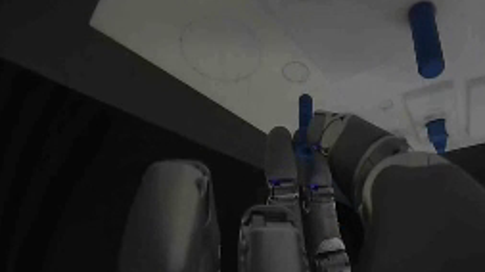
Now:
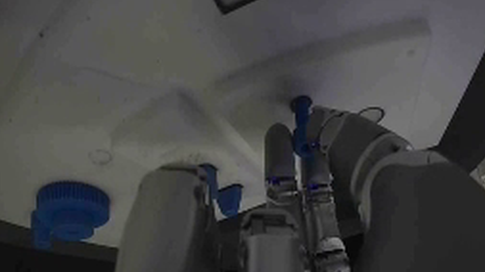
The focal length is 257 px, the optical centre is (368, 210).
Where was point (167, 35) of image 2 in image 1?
[468, 56]
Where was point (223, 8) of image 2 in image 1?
out of view
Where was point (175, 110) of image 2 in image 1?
[448, 87]
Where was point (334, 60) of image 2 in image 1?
out of view
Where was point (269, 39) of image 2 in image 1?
out of view
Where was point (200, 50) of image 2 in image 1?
[476, 64]
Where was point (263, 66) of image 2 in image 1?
out of view
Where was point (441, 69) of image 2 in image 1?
out of view
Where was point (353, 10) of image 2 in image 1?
out of view
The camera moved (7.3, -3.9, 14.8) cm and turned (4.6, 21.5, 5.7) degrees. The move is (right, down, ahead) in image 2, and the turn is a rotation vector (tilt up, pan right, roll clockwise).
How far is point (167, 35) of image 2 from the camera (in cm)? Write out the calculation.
In image 1: (468, 56)
Lens distortion: too large to triangulate
Depth ≈ 7.2 cm
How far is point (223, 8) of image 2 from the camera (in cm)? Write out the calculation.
In image 1: out of view, so can't triangulate
Depth ≈ 5.9 cm
